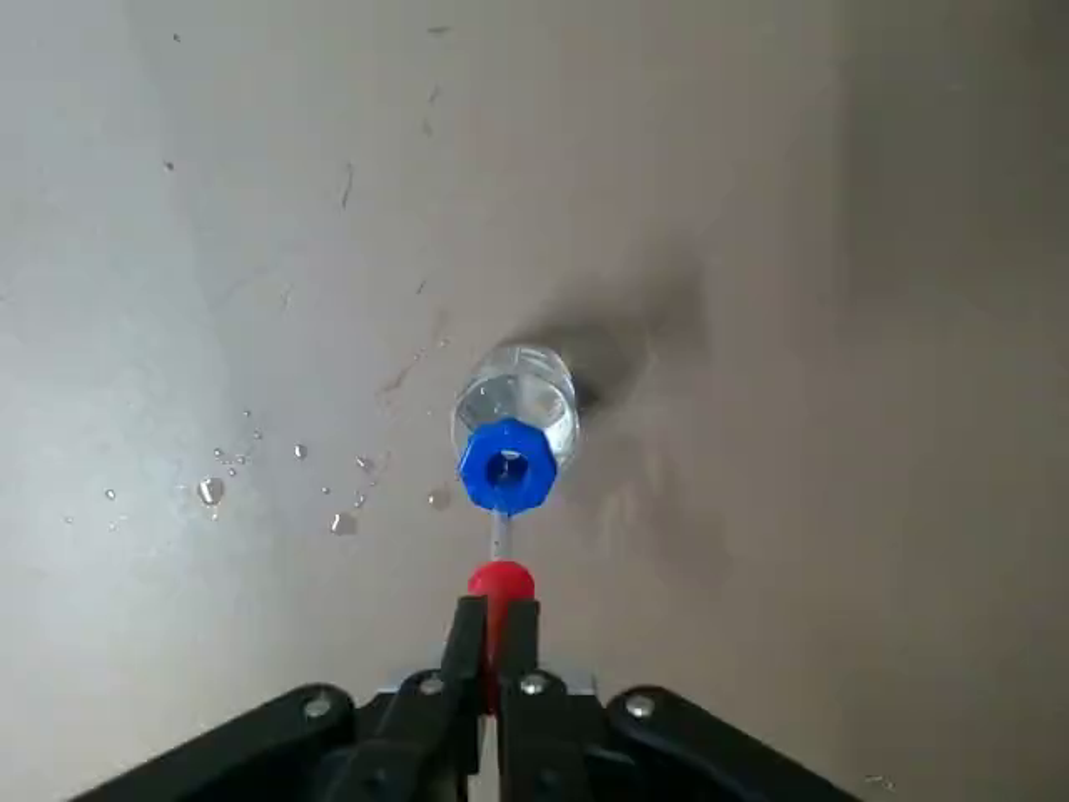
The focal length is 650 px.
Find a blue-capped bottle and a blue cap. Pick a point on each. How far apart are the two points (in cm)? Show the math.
Blue-capped bottle: at (518, 413), depth ≈ 25.2 cm
Blue cap: at (506, 468), depth ≈ 24.0 cm
Difference in the image plane ≈ 2.1 cm
Depth difference = 25.2 - 24.0 = 1.2 cm
Straight-line distance = √(difference in the image plane² + depth difference²) = √(2.1² + 1.2²) = 2.4 cm
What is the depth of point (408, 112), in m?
0.30
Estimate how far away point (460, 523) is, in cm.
35.7
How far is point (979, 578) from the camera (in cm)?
36.7
